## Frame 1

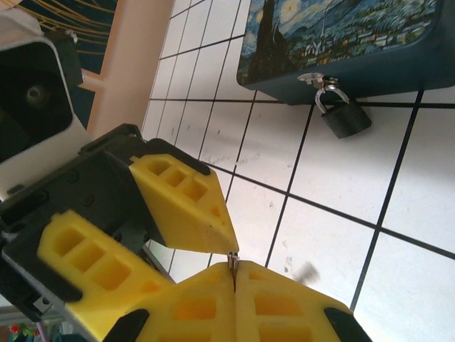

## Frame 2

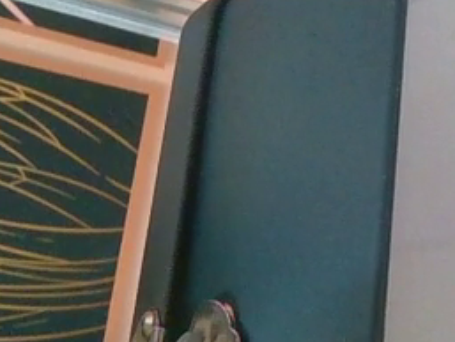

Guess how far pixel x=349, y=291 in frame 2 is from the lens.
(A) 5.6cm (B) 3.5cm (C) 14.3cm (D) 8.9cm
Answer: D
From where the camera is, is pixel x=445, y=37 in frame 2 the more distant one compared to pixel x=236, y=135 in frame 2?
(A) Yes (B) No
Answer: B
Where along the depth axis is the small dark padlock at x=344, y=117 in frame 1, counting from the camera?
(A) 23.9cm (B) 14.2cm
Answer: A
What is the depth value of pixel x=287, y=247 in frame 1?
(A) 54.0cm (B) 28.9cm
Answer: B
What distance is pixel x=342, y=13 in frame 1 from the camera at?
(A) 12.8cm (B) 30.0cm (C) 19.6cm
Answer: C
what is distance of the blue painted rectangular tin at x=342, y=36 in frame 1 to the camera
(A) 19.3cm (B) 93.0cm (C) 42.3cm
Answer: A
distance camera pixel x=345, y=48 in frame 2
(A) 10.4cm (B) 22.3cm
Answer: A
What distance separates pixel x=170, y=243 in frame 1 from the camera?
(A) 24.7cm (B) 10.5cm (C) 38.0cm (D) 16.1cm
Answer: D
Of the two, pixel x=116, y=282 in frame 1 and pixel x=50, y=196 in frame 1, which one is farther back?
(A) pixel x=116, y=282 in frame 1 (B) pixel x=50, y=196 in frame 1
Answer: B
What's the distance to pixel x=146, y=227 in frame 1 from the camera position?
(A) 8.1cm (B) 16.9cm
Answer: B
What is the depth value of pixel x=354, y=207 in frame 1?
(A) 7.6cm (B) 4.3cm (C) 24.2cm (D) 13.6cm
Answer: C
